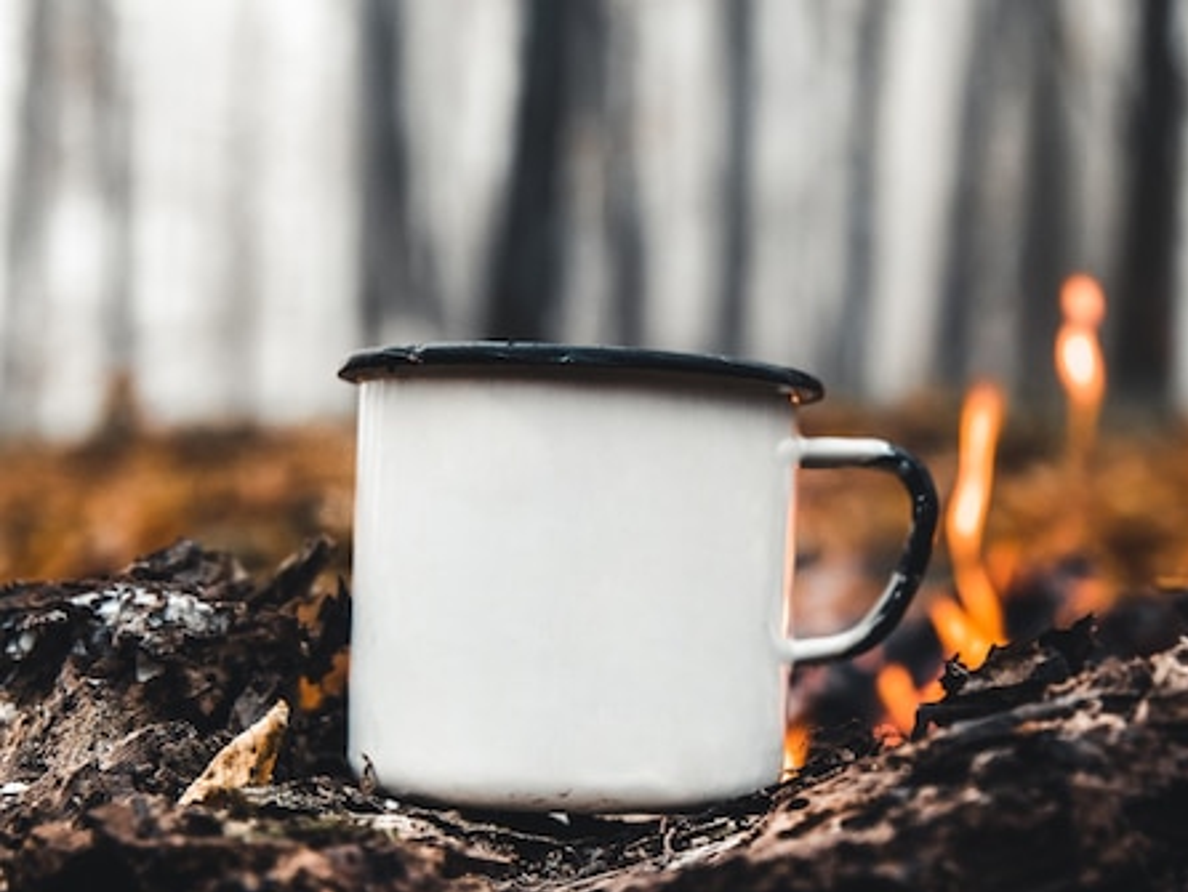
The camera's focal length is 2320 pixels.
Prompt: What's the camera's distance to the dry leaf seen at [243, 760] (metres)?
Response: 0.457

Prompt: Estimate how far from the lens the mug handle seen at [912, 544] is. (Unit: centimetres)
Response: 49.4

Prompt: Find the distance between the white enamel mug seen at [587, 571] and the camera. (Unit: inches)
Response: 17.4

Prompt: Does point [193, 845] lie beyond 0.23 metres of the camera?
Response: yes

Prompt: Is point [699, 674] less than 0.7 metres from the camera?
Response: yes

